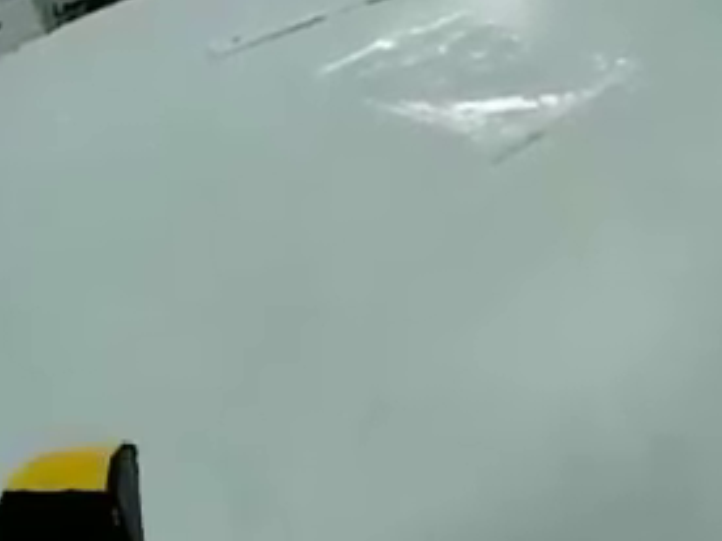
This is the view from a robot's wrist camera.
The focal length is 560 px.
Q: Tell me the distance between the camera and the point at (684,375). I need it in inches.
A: Approximately 7.2 inches.
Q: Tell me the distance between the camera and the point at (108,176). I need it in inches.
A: Approximately 15.4 inches.
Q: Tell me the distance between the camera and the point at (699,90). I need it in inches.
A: Approximately 13.0 inches.
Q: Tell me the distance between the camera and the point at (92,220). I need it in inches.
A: Approximately 13.8 inches.
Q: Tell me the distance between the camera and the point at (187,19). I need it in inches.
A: Approximately 27.8 inches.
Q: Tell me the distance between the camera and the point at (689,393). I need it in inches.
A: Approximately 7.0 inches.
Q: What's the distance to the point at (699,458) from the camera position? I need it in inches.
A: About 6.2 inches.
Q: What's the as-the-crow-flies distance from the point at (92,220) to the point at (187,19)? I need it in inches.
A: Somewhere around 19.0 inches.
